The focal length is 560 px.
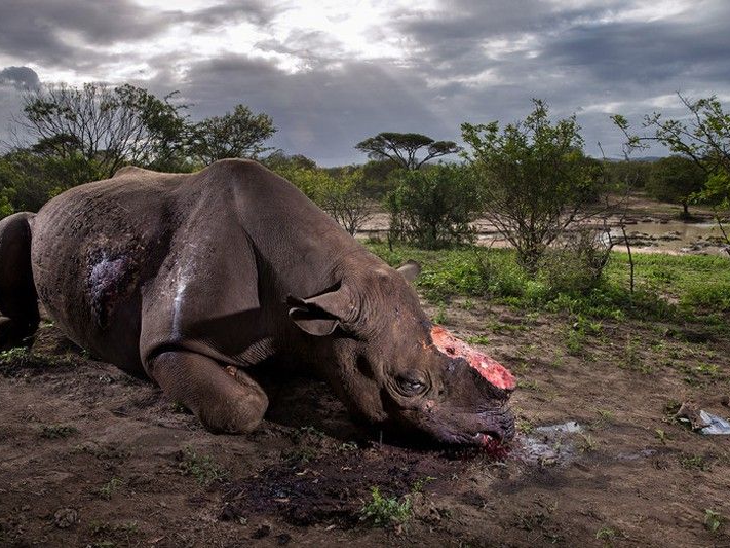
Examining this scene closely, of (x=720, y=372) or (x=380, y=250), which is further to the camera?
(x=380, y=250)

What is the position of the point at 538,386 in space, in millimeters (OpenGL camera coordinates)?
(1789, -1154, -5792)

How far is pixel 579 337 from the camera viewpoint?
7.64m

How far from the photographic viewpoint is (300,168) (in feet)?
90.9

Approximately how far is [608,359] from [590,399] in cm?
155

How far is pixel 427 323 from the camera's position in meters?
4.04

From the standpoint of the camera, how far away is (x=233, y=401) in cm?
410

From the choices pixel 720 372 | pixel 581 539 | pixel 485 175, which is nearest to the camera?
pixel 581 539

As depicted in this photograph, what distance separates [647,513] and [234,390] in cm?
287

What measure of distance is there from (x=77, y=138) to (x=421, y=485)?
60.1ft

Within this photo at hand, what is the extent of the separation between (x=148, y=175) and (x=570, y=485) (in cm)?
493

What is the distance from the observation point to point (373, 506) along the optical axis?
10.6ft

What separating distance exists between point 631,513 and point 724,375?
13.0ft

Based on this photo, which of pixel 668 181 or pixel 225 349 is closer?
pixel 225 349

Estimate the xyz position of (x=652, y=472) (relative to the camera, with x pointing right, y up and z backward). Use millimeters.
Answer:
(2080, -1434, -4054)

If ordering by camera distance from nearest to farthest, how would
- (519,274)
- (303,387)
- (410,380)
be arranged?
(410,380) < (303,387) < (519,274)

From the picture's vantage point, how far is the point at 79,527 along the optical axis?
2980mm

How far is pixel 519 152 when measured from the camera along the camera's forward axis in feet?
41.1

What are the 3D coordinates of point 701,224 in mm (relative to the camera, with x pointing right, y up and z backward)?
(21303, 3119, -35398)

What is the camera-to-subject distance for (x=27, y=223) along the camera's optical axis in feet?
20.6

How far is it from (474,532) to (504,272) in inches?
325

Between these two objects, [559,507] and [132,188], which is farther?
[132,188]

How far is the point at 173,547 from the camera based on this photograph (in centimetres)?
290
